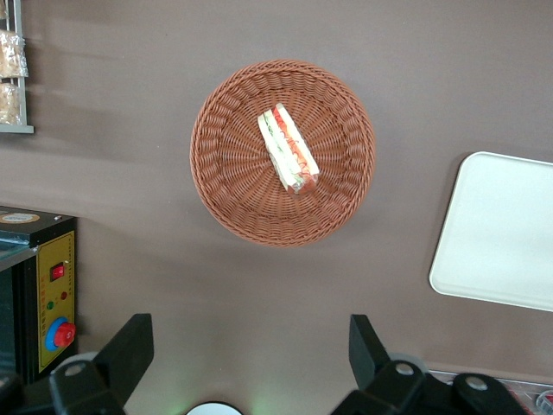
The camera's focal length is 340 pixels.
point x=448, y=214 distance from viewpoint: 600 mm
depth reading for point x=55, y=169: 601 mm
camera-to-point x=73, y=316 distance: 637 mm
